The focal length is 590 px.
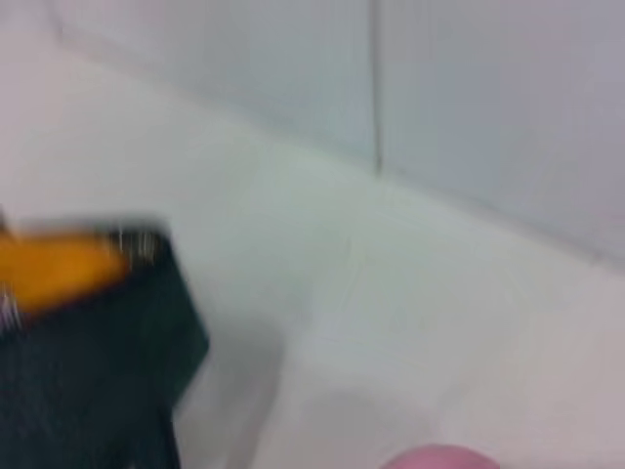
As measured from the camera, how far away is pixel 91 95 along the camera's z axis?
48.4 centimetres

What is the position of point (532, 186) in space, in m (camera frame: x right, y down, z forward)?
(0.118, -0.028, 0.329)

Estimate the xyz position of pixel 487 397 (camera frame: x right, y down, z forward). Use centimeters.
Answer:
(8.5, 8.2, 30.2)

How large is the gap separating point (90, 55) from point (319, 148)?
0.793 ft

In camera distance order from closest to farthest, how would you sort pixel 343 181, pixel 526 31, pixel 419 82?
pixel 526 31 < pixel 419 82 < pixel 343 181

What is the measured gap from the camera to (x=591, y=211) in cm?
31.9

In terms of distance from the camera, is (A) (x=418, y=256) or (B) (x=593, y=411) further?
(A) (x=418, y=256)

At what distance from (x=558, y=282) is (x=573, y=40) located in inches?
5.36

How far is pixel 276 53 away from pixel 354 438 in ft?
0.77

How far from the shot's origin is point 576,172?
30.6cm

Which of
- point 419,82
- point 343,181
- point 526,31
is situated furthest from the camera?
point 343,181

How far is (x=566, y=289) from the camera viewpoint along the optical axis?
1.084 feet

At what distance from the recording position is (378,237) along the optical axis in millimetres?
367

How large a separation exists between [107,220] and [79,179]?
5.0 cm

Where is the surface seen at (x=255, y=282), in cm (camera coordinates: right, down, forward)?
(-3.9, 2.8, 35.7)

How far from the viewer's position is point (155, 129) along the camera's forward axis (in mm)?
451

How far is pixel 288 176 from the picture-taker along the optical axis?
0.41 m

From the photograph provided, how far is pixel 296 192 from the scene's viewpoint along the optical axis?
39.7cm

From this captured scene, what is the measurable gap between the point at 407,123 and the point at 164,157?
0.18 m

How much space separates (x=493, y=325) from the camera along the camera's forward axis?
12.76 inches

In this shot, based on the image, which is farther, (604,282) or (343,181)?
(343,181)

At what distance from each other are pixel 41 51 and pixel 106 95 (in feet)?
0.33

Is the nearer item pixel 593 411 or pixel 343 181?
pixel 593 411
